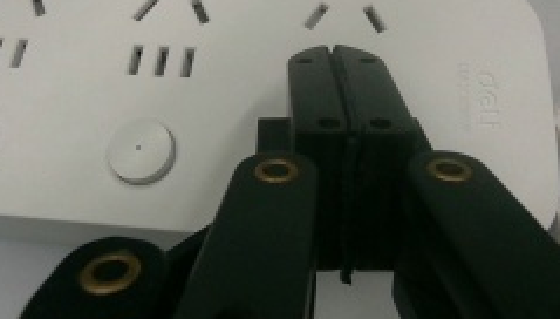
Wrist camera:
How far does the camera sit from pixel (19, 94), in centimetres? 12.1 cm
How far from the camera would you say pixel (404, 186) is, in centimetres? 8.0 cm
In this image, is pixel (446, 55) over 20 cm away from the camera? No
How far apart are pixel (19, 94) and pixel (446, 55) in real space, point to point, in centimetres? 10.1 cm
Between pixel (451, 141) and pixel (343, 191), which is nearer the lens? Pixel (343, 191)
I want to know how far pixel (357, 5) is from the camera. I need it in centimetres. 12.2 cm
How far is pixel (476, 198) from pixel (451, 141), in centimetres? 4.1 cm
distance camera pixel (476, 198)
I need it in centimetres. 7.2 cm
